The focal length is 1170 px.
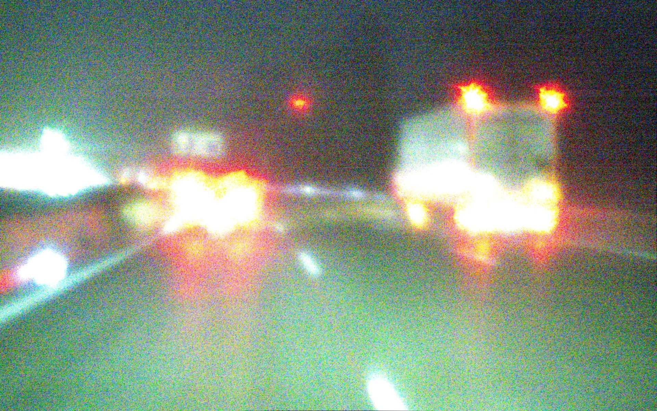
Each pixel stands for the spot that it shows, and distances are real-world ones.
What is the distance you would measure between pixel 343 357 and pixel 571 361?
6.63 ft

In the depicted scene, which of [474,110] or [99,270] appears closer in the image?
[99,270]

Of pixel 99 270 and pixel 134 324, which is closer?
pixel 134 324

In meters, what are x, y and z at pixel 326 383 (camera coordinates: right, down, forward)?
(0.01, 1.41, 9.12)

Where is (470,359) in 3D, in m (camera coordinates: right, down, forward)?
(1.27, 1.39, 10.33)

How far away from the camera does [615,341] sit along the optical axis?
11.9 meters

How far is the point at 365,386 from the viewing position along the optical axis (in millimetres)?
9140

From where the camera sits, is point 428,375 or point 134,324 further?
point 134,324

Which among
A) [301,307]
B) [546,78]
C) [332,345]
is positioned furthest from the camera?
[546,78]

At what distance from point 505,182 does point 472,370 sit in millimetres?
22722

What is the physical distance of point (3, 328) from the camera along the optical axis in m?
12.4

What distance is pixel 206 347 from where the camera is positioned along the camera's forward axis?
36.4 feet

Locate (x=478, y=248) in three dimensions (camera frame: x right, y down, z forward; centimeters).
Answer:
(418, 129, 3227)

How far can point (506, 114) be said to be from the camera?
32056 mm

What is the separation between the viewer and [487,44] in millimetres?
31992

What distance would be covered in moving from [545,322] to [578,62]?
66.1 feet

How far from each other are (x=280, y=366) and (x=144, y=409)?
206 cm

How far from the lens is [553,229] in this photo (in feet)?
106

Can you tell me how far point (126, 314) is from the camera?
13.8m

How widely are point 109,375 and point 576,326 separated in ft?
17.7

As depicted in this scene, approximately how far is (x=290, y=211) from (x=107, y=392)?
23.4 meters

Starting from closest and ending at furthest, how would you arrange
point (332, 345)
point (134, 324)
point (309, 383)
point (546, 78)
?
point (309, 383) → point (332, 345) → point (134, 324) → point (546, 78)

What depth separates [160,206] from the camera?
31.6m
